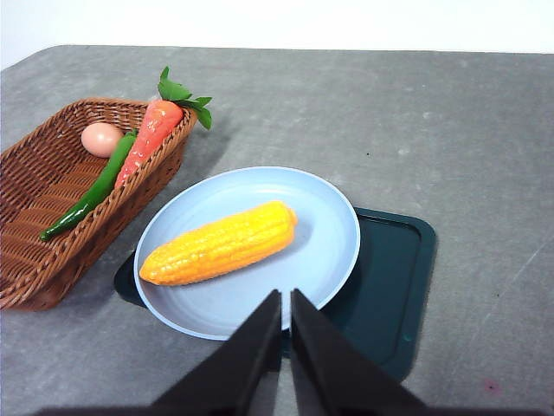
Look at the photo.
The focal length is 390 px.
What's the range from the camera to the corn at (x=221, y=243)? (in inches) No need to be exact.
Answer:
13 inches
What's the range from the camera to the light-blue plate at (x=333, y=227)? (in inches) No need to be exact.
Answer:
14 inches
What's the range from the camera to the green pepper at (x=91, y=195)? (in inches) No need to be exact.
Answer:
17 inches
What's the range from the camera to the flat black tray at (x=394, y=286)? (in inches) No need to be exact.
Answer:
13 inches
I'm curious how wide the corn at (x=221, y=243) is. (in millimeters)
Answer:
44 millimeters
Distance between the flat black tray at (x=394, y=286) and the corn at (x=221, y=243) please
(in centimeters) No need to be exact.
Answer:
15 centimeters
